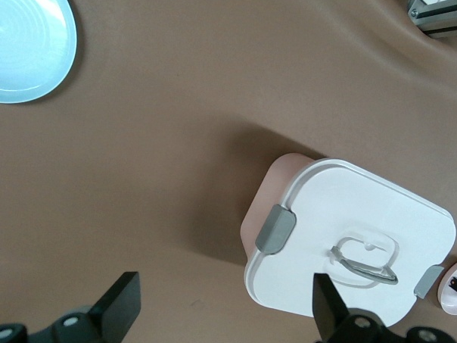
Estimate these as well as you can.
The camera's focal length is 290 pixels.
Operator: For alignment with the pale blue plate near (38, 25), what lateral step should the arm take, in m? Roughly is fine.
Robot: 0.25 meters to the left.
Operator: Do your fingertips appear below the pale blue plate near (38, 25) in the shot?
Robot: Yes.
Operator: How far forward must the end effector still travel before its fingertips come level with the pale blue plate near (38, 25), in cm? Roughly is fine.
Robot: 22 centimeters.
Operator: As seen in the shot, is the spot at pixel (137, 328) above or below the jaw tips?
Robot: Below.
